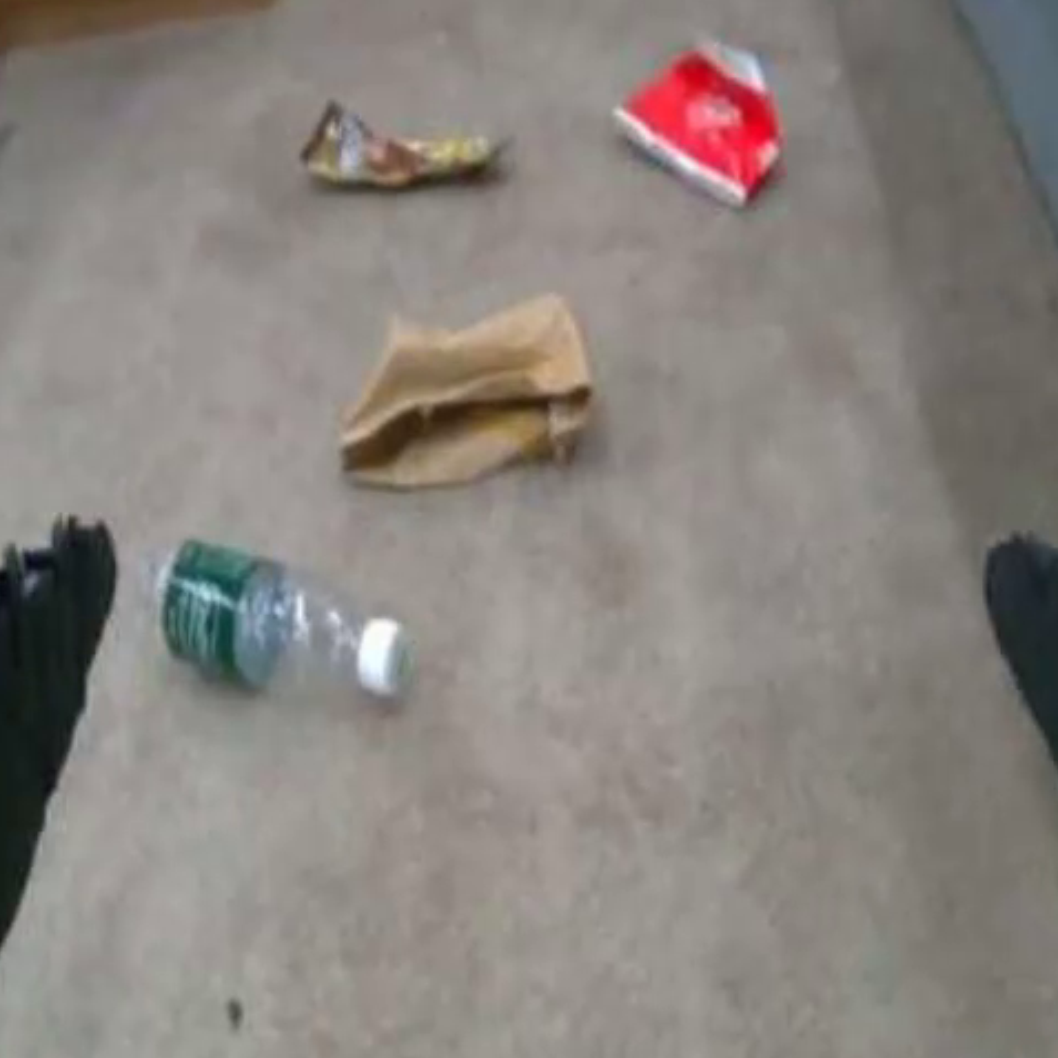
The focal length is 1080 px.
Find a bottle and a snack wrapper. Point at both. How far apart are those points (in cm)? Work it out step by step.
Bottle: pixel (242, 617), depth ~ 63.6 cm
Snack wrapper: pixel (347, 151), depth ~ 106.7 cm
Gap in the image plane ~ 33.2 cm
Depth gap = 106.7 - 63.6 = 43.1 cm
Total distance = sqrt(gap in the image plane**2 + depth gap**2) = sqrt(33.2**2 + 43.1**2) = 54.4 cm
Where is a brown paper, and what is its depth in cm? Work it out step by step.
Pixel: (486, 395)
Edges: (344, 415), (589, 375)
Size in the image = sqrt((589 - 344)**2 + (415 - 375)**2) = 248 px
True size ~ 17.4 cm
Distance = focal length * true size / size in the image = 1080 * 17.4 / 248 = 75.8 cm
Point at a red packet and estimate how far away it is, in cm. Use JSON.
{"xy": [702, 118], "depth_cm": 95.9}
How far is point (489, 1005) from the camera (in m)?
0.519
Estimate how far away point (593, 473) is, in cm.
74.2
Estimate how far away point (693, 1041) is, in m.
0.491
